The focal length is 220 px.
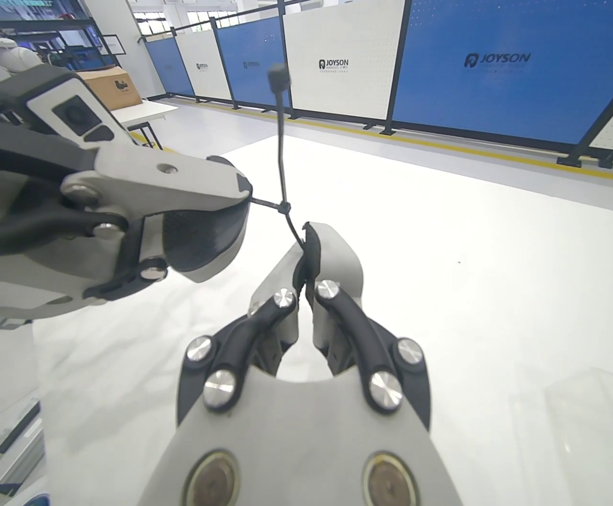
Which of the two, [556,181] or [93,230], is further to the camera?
[556,181]

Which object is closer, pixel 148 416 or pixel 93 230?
pixel 93 230

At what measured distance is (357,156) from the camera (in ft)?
1.549

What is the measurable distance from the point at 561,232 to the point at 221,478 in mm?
413

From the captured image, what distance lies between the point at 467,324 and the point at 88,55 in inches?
188.69

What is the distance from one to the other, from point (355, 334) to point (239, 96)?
417.5cm

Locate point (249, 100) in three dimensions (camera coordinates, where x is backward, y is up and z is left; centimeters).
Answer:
(-327.8, 210.5, 113.1)

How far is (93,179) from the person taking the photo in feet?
0.233

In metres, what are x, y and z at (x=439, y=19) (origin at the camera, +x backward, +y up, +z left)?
(-1.625, 1.659, -0.892)

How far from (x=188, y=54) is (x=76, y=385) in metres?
4.742

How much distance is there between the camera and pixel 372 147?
2.022 metres

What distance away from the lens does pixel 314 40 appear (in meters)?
2.252

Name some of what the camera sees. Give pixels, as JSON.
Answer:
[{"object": "small black block", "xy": [284, 209]}, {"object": "black zip tie", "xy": [281, 158]}]

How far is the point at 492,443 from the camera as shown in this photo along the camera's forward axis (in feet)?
0.481

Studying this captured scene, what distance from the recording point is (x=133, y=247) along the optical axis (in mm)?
98

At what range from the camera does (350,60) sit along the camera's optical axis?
2.173 metres

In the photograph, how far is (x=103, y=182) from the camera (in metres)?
0.072

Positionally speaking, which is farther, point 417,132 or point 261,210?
point 417,132
